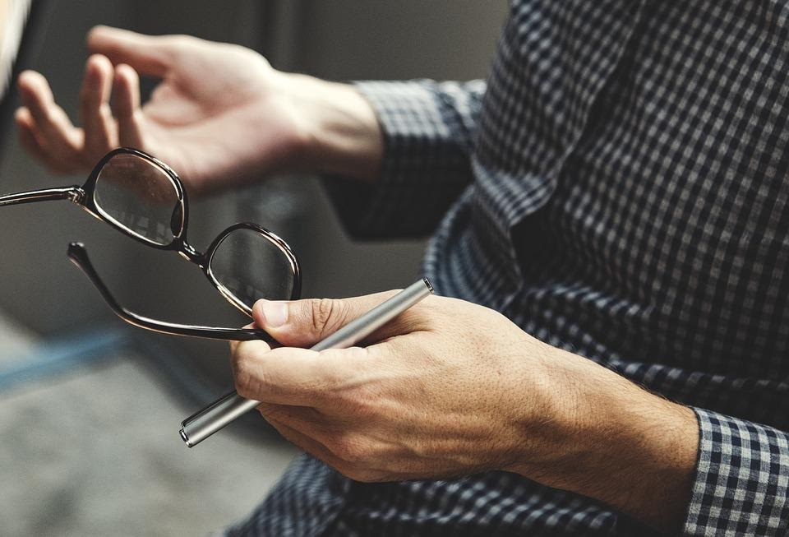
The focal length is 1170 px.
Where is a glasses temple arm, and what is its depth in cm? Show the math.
Pixel: (154, 323)
Endpoints: (68, 257), (277, 344)
Apparent size = √((277 - 68)² + (344 - 257)²) = 226 px
Physical size ≈ 10.0 cm
Distance from the camera = focal length · physical size / apparent size = 1170 · 10.0 / 226 = 51.8 cm
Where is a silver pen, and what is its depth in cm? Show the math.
Pixel: (335, 340)
Endpoints: (182, 438), (429, 283)
Apparent size = √((429 - 182)² + (438 - 283)²) = 292 px
Physical size ≈ 12.8 cm
Distance from the camera = focal length · physical size / apparent size = 1170 · 12.8 / 292 = 51.3 cm
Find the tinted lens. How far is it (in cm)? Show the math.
Pixel: (140, 198)
Endpoints: (104, 164), (177, 234)
Apparent size = √((177 - 104)² + (234 - 164)²) = 101 px
Physical size ≈ 5.0 cm
Distance from the camera = focal length · physical size / apparent size = 1170 · 5.0 / 101 = 57.9 cm
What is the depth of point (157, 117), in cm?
81.9
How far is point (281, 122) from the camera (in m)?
0.819
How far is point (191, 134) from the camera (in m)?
0.814
